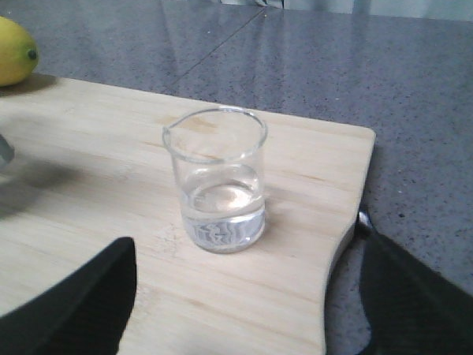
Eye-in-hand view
In the left-right direction, the lemon is displaced from the claw by 202 mm to the left.
To point right at the lemon, the image-frame shift for the gripper is up.
Only counting the approach direction, the lemon is forward of the fingertip plane by 254 mm.
